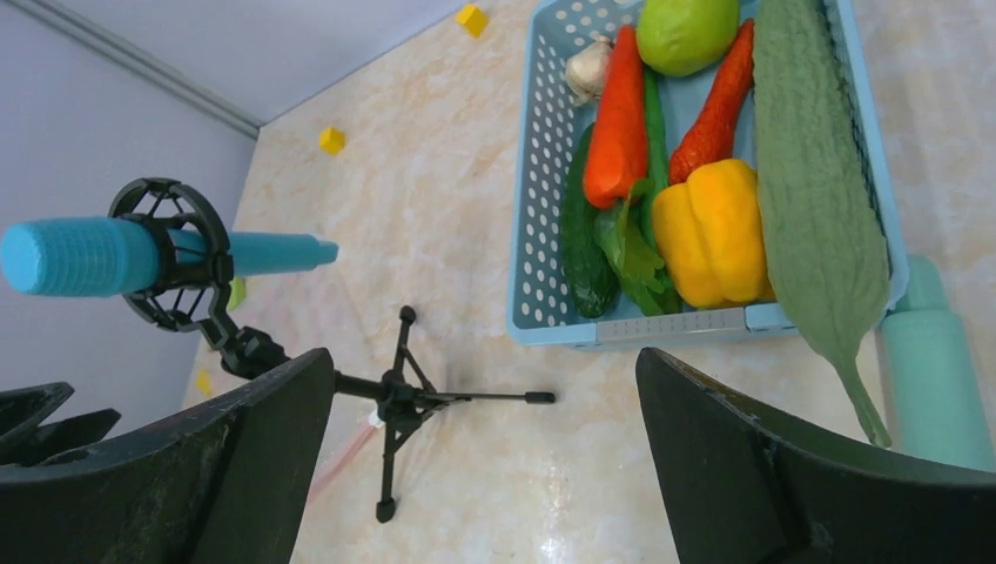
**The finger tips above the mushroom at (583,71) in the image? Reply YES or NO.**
NO

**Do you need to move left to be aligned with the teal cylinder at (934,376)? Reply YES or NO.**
NO

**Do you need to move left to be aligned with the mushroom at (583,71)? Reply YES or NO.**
NO

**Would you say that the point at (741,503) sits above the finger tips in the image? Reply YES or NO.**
NO

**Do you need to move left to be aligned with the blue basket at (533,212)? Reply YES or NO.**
NO

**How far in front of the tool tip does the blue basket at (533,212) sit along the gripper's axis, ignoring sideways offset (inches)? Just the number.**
7.8

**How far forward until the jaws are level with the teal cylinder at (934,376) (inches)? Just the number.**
1.6

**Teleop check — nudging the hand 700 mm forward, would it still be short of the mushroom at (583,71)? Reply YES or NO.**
NO

